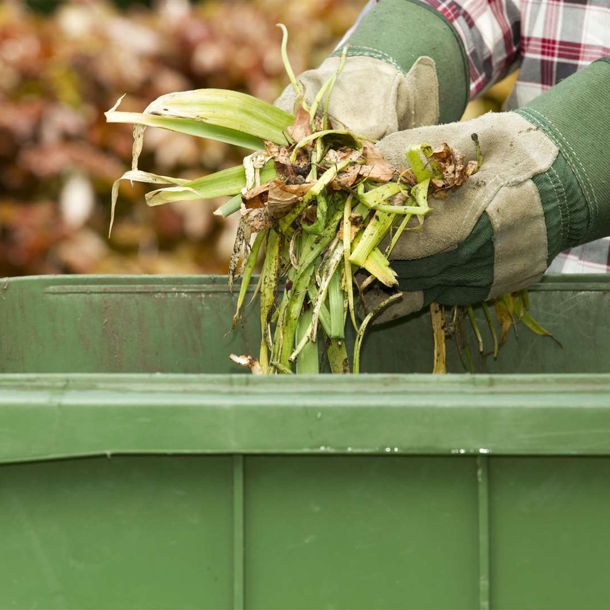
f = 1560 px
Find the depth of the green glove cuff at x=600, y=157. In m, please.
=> 0.971 m
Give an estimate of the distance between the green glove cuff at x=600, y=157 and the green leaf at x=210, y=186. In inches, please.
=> 9.6 in
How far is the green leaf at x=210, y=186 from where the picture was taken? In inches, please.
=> 38.6 in
